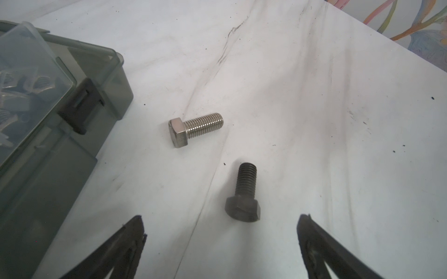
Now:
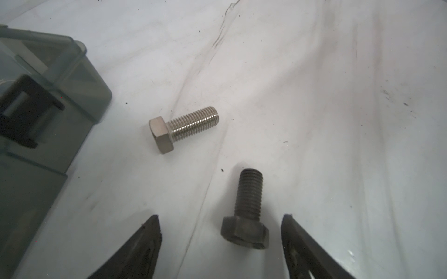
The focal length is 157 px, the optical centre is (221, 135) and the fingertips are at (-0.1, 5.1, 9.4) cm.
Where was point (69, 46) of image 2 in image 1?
[112, 56]
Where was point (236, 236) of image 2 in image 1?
[238, 208]
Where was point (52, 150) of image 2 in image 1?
[91, 138]
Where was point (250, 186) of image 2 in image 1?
[247, 175]
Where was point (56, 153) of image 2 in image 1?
[93, 141]
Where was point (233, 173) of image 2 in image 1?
[233, 166]
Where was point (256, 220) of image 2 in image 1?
[252, 198]
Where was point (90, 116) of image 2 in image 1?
[117, 113]
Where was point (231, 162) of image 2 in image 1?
[231, 158]
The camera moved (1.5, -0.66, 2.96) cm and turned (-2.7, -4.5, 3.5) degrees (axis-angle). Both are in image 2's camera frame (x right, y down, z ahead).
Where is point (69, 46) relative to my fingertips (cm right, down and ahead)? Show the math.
Match in image 1: (112, 56)
Lens distortion: small
Corrected for the turn = (112, 56) rotated by (2.7, 4.5, -3.5) degrees = (122, 57)
Parallax in x = 122 − 69 = 53 px
Pixels from centre = 122 − 221 = -99 px
Depth = (focal length × move right − pixels from centre × move ahead) ÷ parallax = (157 × 1.5 − (-99) × 2.96) ÷ 53 = (235.5 − (-293.04)) ÷ 53 = 528.54 ÷ 53 = 10.0 cm
Right of the camera ≈ -9.7 cm
Down from the camera ≈ -5.3 cm
From the fingertips = (right, down, depth) − fingertips = (-9.7, -5.3, 10.0) − (-0.1, 5.1, 9.4) = (-9.6, -10.4, 0.6) cm
Is that point where the fingertips would close? no
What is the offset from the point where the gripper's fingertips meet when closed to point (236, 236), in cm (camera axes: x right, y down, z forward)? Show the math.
Match in image 1: (238, 208)
Lens distortion: small
Corrected for the turn = (238, 208) rotated by (2.7, 4.5, -3.5) degrees = (254, 199)
Parallax in y = 199 − 236 = -37 px
Pixels from centre = 199 − 135 = 64 px
Depth = (focal length × move down − pixels from centre × move ahead) ÷ parallax = (157 × (-0.66) − 64 × 2.96) ÷ (-37) = (-103.62 − 189.44) ÷ (-37) = -293.06 ÷ (-37) = 7.9 cm
Right of the camera ≈ 0.8 cm
Down from the camera ≈ 4.8 cm
From the fingertips = (right, down, depth) − fingertips = (0.8, 4.8, 7.9) − (-0.1, 5.1, 9.4) = (0.9, -0.3, -1.5) cm
Is that point where the fingertips would close? yes
